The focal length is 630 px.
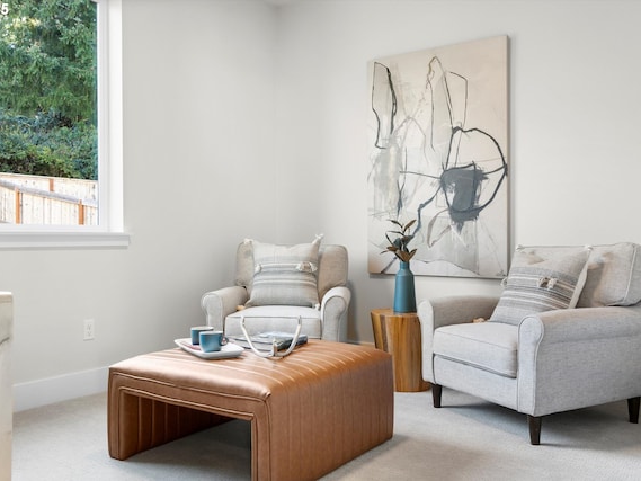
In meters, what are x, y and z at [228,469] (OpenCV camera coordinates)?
(-0.36, 0.88, 2.42)

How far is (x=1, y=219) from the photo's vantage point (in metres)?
3.29

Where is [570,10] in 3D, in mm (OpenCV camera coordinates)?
(1446, -1329, 3655)

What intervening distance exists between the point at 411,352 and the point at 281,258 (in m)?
1.04

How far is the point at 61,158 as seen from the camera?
11.8 feet

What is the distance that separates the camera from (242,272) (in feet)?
14.0

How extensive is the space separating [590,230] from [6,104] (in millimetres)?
3265

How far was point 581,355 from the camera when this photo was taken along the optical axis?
8.99 feet

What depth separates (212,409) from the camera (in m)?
2.23

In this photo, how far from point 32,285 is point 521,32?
315cm

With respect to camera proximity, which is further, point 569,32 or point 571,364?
point 569,32

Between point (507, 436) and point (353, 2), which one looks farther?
point (353, 2)

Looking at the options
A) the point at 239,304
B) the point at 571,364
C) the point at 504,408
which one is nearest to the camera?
the point at 571,364

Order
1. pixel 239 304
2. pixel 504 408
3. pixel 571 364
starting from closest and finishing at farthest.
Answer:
pixel 571 364, pixel 504 408, pixel 239 304

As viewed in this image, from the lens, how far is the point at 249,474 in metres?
2.37

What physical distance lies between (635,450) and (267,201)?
3.07 meters

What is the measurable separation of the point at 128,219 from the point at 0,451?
218 centimetres

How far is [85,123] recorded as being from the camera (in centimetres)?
370

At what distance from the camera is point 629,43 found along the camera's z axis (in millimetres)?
3463

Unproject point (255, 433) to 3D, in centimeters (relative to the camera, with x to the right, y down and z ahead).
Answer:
(-22, 65, 212)

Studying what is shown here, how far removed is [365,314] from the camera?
4.51 m

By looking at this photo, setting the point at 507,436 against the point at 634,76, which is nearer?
the point at 507,436

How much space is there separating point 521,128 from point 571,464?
2079mm
